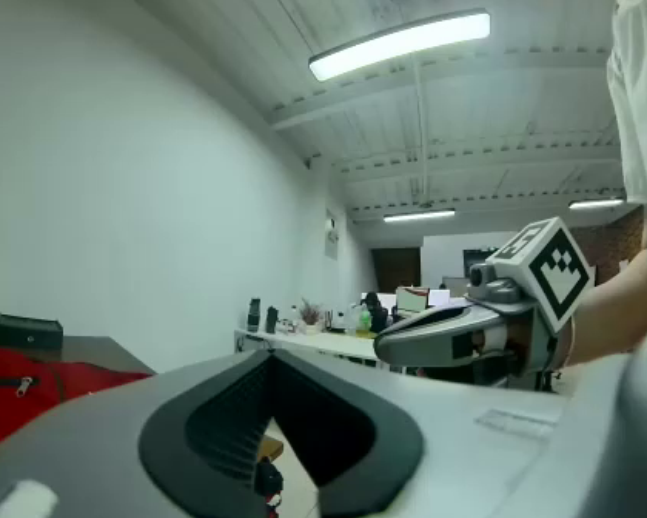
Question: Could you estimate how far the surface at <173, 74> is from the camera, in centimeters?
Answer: That's 102.8 centimeters.

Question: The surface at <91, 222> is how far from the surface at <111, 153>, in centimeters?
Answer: It's about 36.9 centimeters.

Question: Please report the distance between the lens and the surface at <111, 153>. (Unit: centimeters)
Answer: Around 74.9 centimeters.

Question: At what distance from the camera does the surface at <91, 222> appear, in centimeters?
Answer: It's about 69.4 centimeters away.

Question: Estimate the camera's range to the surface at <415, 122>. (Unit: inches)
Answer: Its depth is about 91.8 inches.

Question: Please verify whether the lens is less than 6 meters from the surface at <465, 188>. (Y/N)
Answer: Y.

